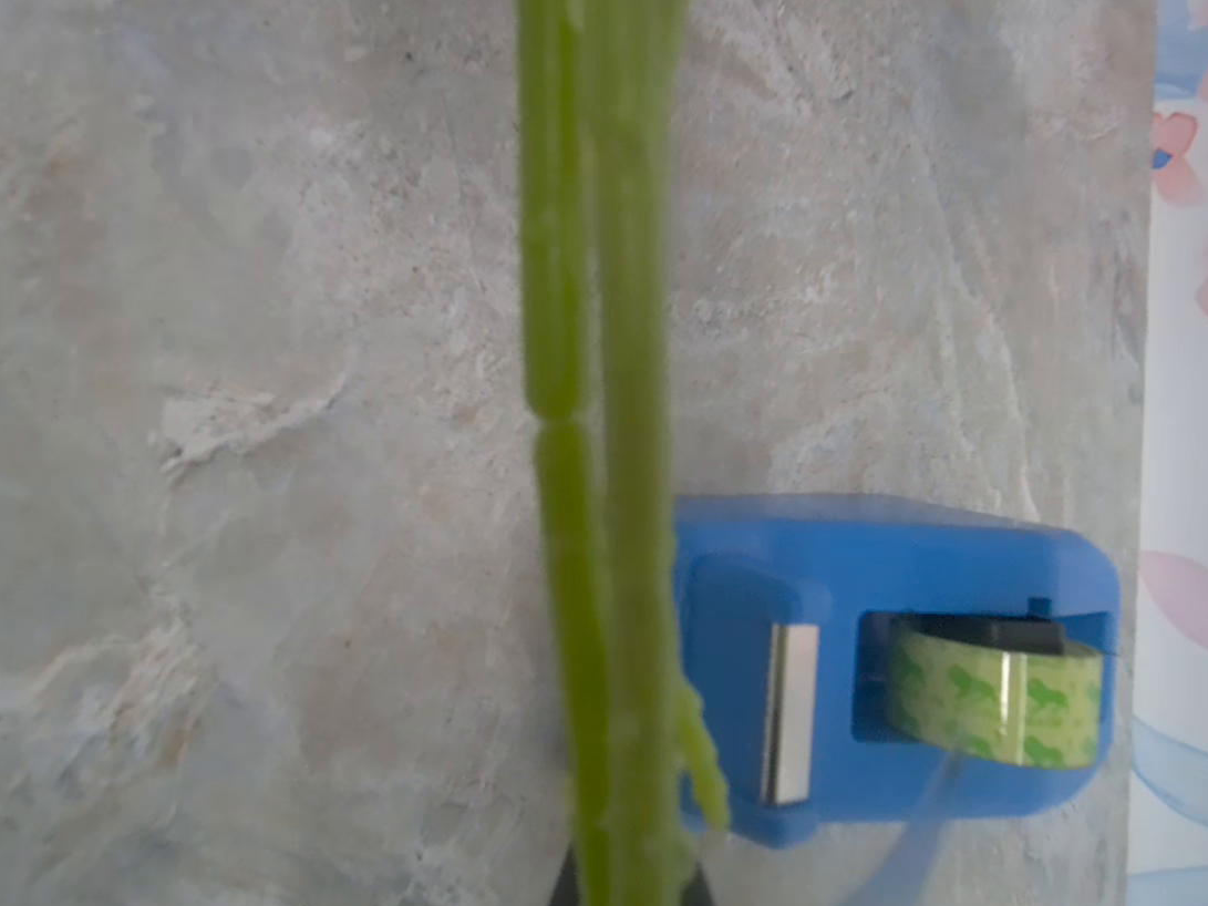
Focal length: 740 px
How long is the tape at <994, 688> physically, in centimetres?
3.7
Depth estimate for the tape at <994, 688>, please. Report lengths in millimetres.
132
